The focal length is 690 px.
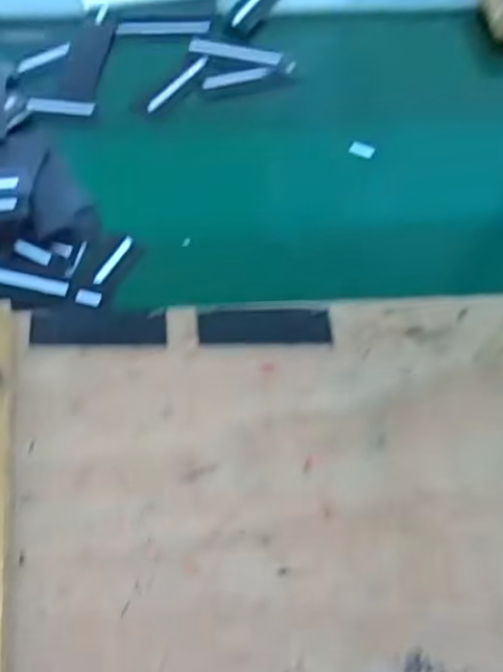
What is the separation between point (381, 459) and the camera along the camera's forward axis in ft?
1.442

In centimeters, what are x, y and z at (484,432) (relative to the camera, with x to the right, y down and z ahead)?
(14.6, 6.5, 46.1)

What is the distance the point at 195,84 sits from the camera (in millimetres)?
631

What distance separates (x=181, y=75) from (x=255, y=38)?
0.292 ft

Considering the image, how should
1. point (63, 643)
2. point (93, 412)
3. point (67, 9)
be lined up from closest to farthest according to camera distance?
point (63, 643), point (93, 412), point (67, 9)

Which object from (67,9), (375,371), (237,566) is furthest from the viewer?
(67,9)

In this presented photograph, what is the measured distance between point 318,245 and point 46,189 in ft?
0.695

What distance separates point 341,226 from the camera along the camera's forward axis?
22.01 inches

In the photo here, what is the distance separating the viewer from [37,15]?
0.646 m

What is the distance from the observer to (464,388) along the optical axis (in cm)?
47.6

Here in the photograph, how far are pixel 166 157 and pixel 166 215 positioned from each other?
0.065 meters

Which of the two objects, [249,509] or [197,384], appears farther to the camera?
[197,384]

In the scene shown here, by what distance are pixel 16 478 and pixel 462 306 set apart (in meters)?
0.328

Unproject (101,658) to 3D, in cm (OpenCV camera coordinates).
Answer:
(-8.1, 17.6, 34.6)

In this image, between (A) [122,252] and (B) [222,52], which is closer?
(A) [122,252]

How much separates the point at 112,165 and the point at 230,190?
0.096 metres

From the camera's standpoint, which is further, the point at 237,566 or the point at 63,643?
the point at 237,566

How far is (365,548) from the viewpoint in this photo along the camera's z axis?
0.405 m

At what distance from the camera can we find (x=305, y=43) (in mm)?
680

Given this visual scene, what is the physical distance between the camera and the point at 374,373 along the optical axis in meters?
0.473

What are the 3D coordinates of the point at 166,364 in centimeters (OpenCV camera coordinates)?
(-5.8, 2.0, 45.5)

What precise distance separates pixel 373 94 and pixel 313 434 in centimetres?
34.8

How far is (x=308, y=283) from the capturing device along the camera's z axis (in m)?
0.521
